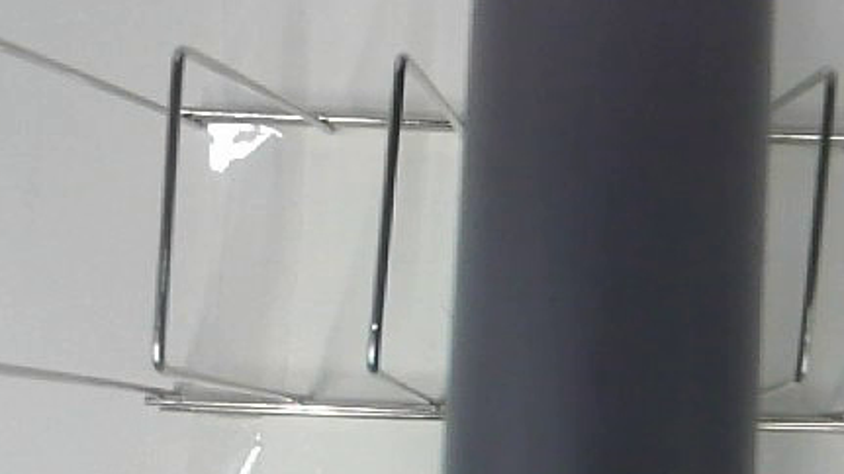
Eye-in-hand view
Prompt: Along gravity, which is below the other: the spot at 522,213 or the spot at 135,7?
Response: spot at 135,7

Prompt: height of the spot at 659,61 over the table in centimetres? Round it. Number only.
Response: 20

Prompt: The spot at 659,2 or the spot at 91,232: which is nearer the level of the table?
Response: spot at 91,232

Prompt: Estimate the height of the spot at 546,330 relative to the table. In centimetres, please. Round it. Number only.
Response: 20

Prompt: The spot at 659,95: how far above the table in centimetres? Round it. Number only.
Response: 20

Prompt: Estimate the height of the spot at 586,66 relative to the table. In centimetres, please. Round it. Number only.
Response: 20

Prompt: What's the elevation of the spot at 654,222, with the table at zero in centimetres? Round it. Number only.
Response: 20

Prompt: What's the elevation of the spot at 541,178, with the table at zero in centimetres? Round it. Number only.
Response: 20

